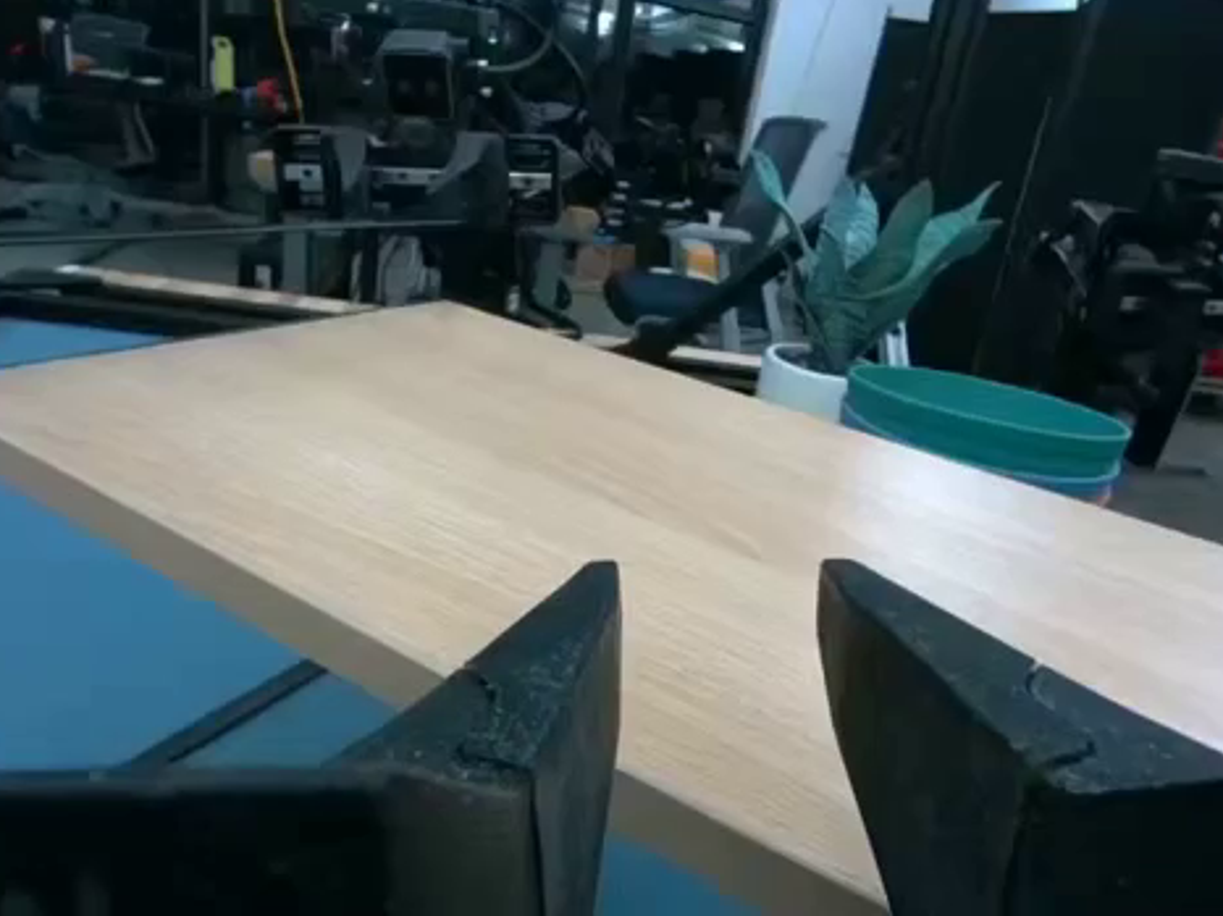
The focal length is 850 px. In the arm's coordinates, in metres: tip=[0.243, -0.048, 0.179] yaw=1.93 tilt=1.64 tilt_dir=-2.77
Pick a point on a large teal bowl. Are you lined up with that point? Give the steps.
Large teal bowl: pixel (993, 426)
Spot straight below the gripper: (668, 819)
Gap right in the picture ≈ 0.136 m
Gap up in the picture ≈ 0.234 m
Picture right, in the arm's axes = (cos(yaw), sin(yaw)) = (cos(1.93), sin(1.93)) = (-0.352, 0.936)
Picture up, in the arm's axes = (-sin(yaw), cos(yaw)) = (-0.936, -0.352)
Move = gap right · picture right + gap up · picture up = 0.136 · (-0.352, 0.936) + 0.234 · (-0.936, -0.352) = (-0.267, 0.045) m
Target = tip + move = (0.243, -0.048) + (-0.267, 0.045) = (-0.024, -0.003) m
Length of the move = √((-0.267)² + 0.045²) = 0.271 m
Lined up (within 0.02 m)? 0.271 ≥ 0.02, so no
